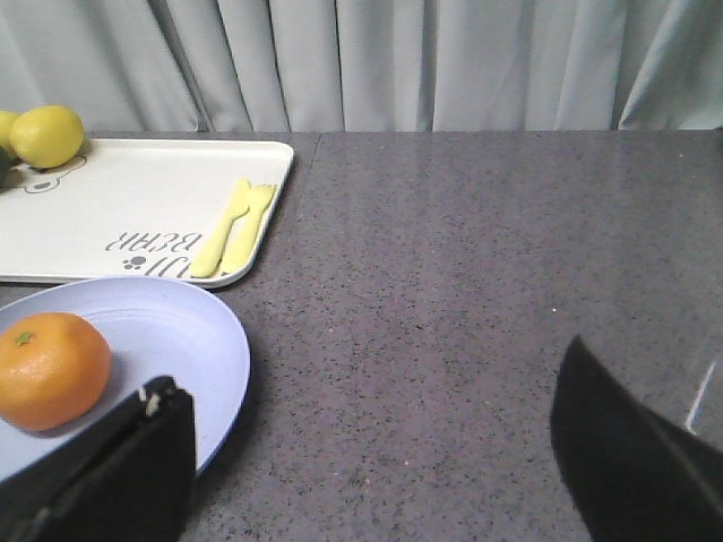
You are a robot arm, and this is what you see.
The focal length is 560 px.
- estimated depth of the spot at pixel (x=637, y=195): 0.567 m
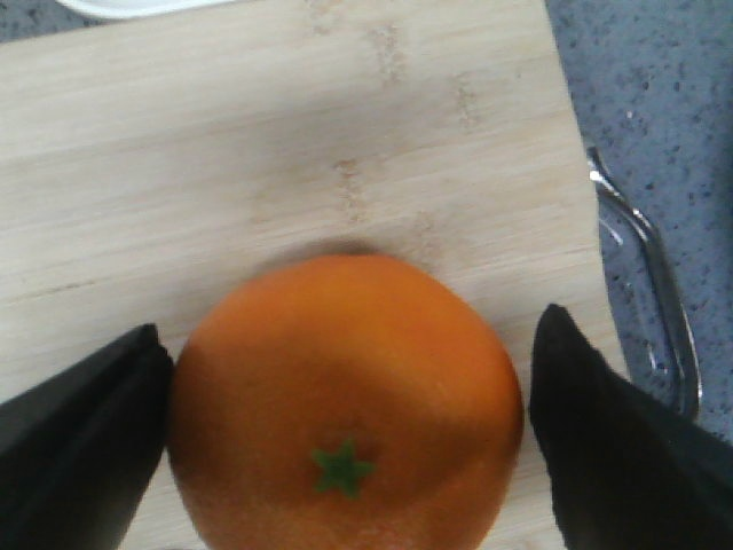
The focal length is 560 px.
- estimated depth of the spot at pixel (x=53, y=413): 0.074 m
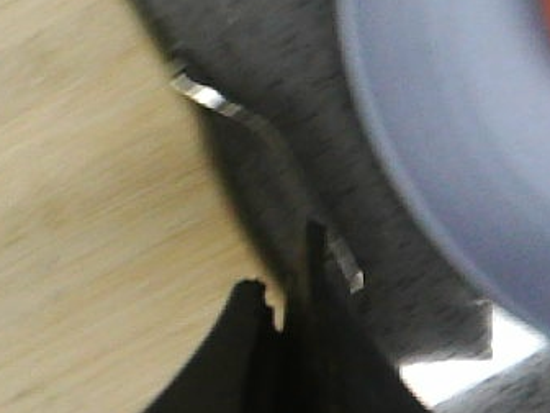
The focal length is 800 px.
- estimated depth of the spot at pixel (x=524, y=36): 0.243 m
